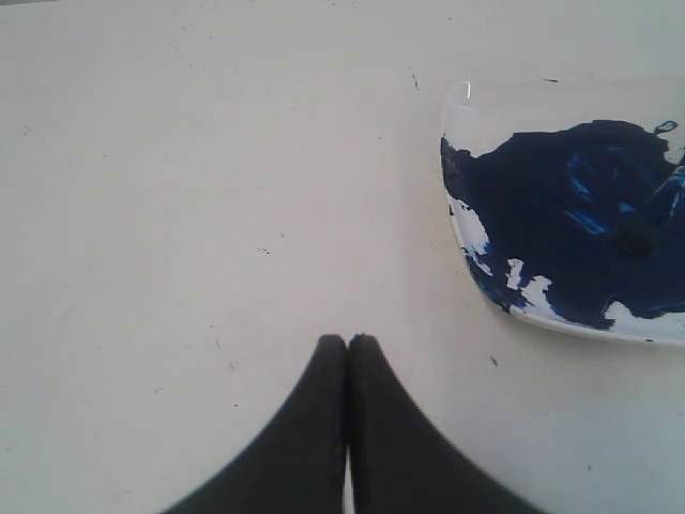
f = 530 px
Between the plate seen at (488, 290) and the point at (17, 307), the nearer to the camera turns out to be the plate seen at (488, 290).
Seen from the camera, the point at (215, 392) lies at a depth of 0.255 m.
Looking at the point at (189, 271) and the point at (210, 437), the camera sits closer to the point at (210, 437).
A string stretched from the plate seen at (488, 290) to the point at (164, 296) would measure 0.177 m.
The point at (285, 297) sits 0.294 m from the camera.
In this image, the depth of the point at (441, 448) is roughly 0.075 m.
